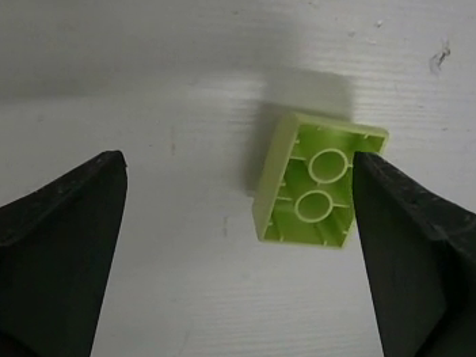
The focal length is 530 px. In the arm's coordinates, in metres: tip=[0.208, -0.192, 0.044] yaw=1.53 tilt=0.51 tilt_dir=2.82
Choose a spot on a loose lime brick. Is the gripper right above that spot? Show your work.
Loose lime brick: at (313, 179)
Spot straight below the gripper: (223, 112)
Gap right in the picture ≈ 0.028 m
Gap up in the picture ≈ -0.018 m
Picture right, in the arm's axes = (cos(yaw), sin(yaw)) = (cos(1.53), sin(1.53)) = (0.041, 0.999)
Picture up, in the arm's axes = (-sin(yaw), cos(yaw)) = (-0.999, 0.041)
Move = gap right × picture right + gap up × picture up = 0.028 × (0.041, 0.999) + (-0.018) × (-0.999, 0.041) = (0.019, 0.027) m
New position = tip + move = (0.208, -0.192) + (0.019, 0.027) = (0.227, -0.165) m
Distance to move = √(0.019² + 0.027²) = 0.033 m
Lined up (within 0.02 m)? 0.033 ≥ 0.02, so no
